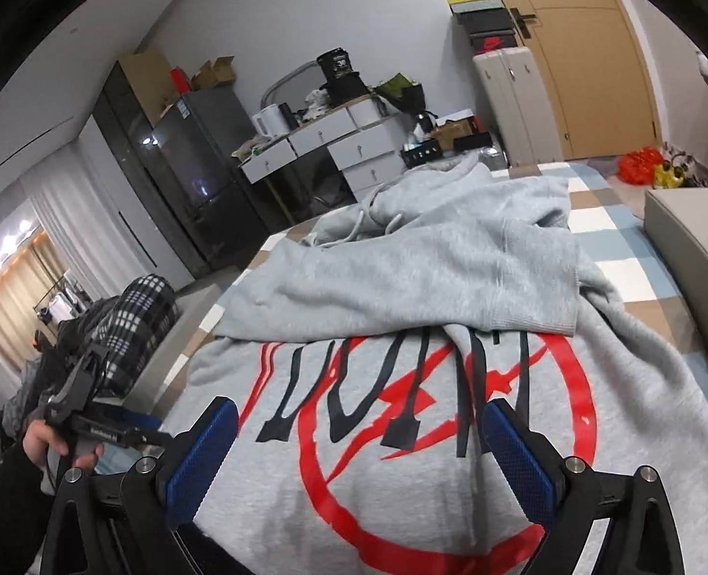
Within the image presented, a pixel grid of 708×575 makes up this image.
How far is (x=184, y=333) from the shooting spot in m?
0.461

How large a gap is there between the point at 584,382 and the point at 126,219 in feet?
11.196

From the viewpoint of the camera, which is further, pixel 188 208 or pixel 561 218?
pixel 188 208

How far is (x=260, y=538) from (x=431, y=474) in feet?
0.423

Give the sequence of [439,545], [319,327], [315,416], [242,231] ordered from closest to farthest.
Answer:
[439,545]
[315,416]
[319,327]
[242,231]

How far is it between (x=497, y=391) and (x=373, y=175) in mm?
1485

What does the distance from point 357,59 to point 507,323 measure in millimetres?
1900

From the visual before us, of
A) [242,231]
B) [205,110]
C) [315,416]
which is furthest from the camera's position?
[242,231]

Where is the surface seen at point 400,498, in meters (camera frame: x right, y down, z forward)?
(0.027, 0.125, 0.145)

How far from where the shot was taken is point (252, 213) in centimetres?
189.4

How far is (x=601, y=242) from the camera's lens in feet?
0.787

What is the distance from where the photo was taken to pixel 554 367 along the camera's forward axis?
17.0 cm

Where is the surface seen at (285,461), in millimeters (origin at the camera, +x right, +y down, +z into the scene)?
(-54, 131, 198)

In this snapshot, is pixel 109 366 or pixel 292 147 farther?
pixel 292 147

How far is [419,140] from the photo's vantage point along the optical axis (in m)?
1.182

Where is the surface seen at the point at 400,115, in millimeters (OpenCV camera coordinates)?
(252, -973, 1482)

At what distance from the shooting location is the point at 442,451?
160mm

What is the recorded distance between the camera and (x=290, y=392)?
262mm

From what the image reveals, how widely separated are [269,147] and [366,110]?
1.909 ft

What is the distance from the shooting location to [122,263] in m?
2.488

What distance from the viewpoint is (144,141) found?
5.771 ft

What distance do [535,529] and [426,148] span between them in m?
1.262

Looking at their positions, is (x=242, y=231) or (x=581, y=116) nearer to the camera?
(x=581, y=116)
